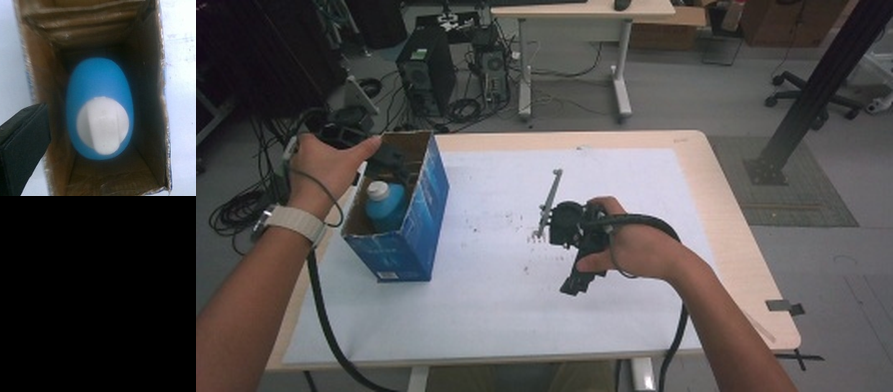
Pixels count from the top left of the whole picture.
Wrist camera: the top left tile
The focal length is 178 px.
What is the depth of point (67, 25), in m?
0.164
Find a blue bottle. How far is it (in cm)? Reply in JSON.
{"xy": [98, 87], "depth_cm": 12.3}
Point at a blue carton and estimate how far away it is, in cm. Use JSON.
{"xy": [149, 82], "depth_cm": 15.8}
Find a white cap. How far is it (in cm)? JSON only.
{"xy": [102, 127], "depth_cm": 10.8}
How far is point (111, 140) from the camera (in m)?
0.109
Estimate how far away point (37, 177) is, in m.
0.305
